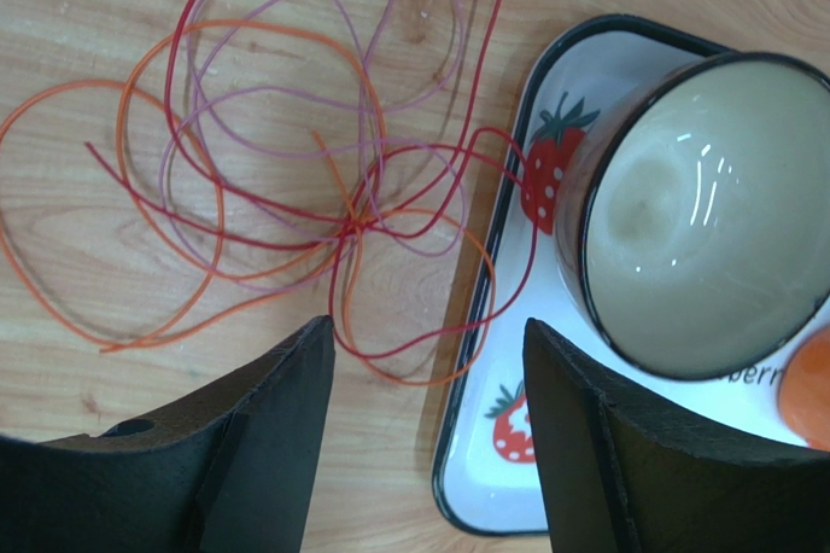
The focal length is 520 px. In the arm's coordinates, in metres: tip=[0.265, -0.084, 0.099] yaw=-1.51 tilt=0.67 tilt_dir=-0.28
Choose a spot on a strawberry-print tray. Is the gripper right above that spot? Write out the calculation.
Strawberry-print tray: at (618, 51)
Spot straight below the gripper: (377, 256)
Offset right in the picture ≈ 0.106 m
Offset up in the picture ≈ 0.092 m
Picture right, in the arm's axes = (cos(yaw), sin(yaw)) = (cos(-1.51), sin(-1.51)) = (0.061, -0.998)
Picture up, in the arm's axes = (-sin(yaw), cos(yaw)) = (0.998, 0.061)
Move = offset right × picture right + offset up × picture up = 0.106 × (0.061, -0.998) + 0.092 × (0.998, 0.061) = (0.098, -0.100) m
Goal = tip + move = (0.265, -0.084) + (0.098, -0.100) = (0.363, -0.184) m
Distance to move = √(0.098² + (-0.100)²) = 0.140 m
Lined up (within 0.02 m)? 0.140 ≥ 0.02, so no
